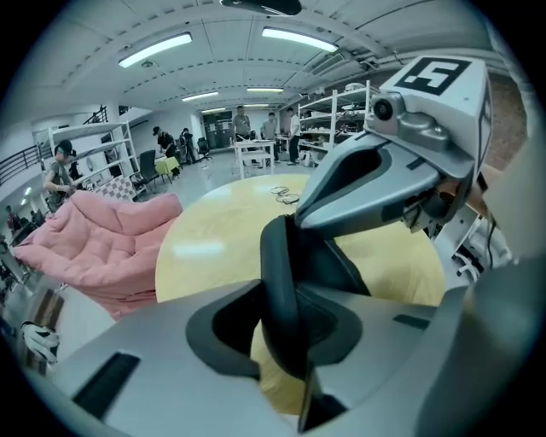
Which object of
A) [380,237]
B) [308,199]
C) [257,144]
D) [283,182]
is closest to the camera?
[308,199]

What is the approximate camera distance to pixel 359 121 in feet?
6.734

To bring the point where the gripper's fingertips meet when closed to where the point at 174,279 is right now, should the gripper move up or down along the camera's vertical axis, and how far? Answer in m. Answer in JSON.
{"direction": "down", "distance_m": 0.034}

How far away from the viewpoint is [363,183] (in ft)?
0.249

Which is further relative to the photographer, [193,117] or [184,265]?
[193,117]

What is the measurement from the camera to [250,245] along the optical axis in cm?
20.3

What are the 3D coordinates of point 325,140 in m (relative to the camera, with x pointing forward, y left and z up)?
(3.079, -1.501, 2.115)

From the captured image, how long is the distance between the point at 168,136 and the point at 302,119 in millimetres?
4188

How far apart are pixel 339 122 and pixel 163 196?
351.9 cm

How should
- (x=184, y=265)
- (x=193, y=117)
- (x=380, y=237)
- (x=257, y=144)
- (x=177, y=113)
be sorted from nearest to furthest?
1. (x=184, y=265)
2. (x=380, y=237)
3. (x=257, y=144)
4. (x=177, y=113)
5. (x=193, y=117)

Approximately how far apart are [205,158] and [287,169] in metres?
4.129

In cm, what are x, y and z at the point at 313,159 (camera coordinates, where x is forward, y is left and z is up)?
(366.7, -131.4, 179.1)

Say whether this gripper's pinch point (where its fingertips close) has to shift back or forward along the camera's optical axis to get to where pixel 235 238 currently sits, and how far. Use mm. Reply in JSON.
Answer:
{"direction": "forward", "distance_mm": 106}

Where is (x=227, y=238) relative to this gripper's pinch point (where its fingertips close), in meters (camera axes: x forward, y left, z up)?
(0.106, 0.084, 0.016)

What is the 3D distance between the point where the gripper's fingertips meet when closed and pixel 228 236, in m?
0.139

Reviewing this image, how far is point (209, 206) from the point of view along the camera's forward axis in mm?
305

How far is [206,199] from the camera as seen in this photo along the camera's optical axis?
0.340 metres

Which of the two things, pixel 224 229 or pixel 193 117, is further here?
pixel 193 117

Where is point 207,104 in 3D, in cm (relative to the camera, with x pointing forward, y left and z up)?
(418.7, 275.1, 491.0)

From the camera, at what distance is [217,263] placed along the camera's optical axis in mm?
173

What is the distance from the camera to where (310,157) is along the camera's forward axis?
141.41 inches

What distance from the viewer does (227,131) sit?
5052 mm

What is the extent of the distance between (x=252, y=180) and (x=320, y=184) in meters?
0.387

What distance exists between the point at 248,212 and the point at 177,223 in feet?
0.535

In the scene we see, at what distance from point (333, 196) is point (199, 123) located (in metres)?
6.825

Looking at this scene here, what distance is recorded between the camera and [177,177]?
10.878ft
